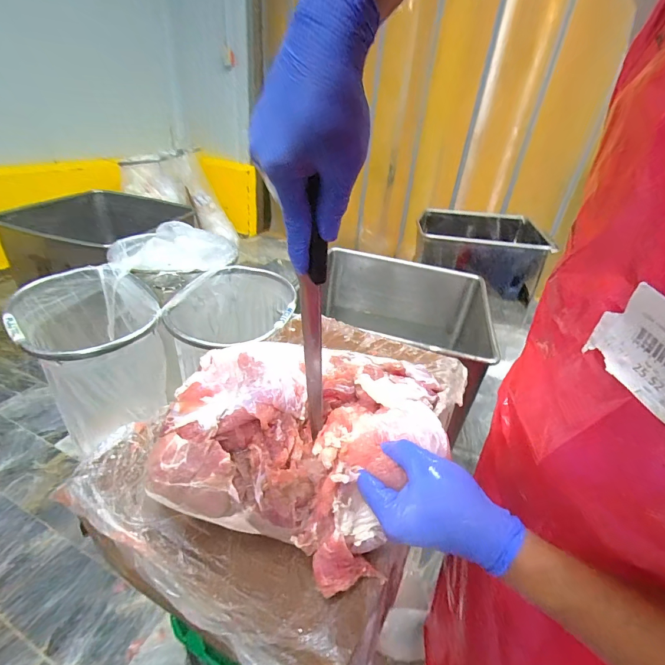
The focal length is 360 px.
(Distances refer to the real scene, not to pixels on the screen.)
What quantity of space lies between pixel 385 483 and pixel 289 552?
0.184m

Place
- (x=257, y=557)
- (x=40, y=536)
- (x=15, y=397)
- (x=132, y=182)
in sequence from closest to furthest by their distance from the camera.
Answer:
(x=257, y=557), (x=40, y=536), (x=15, y=397), (x=132, y=182)

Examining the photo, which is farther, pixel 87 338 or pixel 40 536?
pixel 40 536

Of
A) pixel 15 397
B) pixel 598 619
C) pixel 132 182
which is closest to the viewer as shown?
pixel 598 619

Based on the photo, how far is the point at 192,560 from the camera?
39.9 centimetres

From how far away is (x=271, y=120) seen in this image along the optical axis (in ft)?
0.829

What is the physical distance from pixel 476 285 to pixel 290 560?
1318mm

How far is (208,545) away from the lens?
0.412 metres

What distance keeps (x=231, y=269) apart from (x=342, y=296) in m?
0.726

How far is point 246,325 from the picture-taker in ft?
3.787

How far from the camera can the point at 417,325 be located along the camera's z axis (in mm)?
1570

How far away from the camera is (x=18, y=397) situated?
1.487m

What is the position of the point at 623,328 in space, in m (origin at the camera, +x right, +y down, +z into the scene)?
(0.155, -0.002, 0.190)

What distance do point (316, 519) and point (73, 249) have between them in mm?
1608

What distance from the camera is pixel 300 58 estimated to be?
0.753 ft

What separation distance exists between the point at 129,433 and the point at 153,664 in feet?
2.420

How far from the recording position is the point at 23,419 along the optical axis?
1.397 metres

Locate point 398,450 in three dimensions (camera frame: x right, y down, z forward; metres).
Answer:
(0.064, 0.114, 0.346)

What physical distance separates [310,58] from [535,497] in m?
0.445

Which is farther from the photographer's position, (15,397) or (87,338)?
(15,397)

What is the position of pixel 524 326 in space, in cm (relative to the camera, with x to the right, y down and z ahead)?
(114.4, -3.7, 212.7)

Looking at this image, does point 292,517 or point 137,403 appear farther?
point 137,403

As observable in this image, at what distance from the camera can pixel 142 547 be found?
409 millimetres
